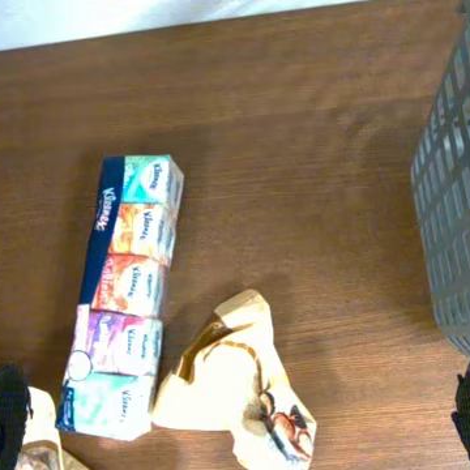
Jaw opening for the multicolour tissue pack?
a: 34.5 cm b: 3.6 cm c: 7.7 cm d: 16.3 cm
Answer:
c: 7.7 cm
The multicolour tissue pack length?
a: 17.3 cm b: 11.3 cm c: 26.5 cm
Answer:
c: 26.5 cm
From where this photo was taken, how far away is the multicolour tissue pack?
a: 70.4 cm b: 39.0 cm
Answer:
b: 39.0 cm
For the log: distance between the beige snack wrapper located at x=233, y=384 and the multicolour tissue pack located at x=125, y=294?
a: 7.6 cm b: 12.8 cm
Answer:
b: 12.8 cm
